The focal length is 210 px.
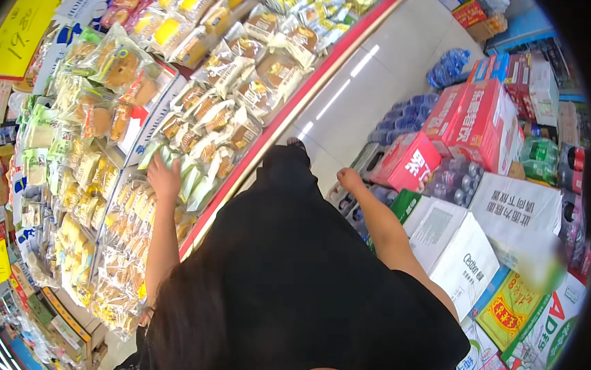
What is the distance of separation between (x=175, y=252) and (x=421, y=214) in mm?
637

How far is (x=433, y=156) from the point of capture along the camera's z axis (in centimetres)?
75.8

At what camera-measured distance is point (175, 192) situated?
0.445 metres

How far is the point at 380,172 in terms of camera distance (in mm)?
850

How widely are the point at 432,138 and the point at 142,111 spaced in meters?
1.056

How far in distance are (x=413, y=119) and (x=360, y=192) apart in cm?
74.2

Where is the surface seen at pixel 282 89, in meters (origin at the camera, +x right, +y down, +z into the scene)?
(-0.029, -0.246, 0.506)

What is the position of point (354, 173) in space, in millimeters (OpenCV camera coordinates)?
(176, -34, 617)

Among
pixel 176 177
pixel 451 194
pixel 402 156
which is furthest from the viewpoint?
pixel 402 156

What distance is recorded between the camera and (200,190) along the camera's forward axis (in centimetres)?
50.0

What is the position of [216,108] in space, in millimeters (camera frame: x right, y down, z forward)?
(-192, -193, 478)

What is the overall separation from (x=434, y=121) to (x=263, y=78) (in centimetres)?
78.1

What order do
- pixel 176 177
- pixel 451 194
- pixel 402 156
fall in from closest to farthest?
pixel 176 177 < pixel 451 194 < pixel 402 156

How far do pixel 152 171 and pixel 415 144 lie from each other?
3.001 feet

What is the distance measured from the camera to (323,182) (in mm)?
1374

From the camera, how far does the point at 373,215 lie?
1.425 feet

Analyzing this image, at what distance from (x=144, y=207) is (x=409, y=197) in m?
0.804

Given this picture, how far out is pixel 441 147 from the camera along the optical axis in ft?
2.377

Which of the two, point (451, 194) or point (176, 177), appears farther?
point (451, 194)

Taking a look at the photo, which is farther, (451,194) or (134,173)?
(451,194)

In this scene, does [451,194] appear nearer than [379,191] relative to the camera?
Yes

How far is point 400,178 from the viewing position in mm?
766

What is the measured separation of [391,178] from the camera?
76.0 cm
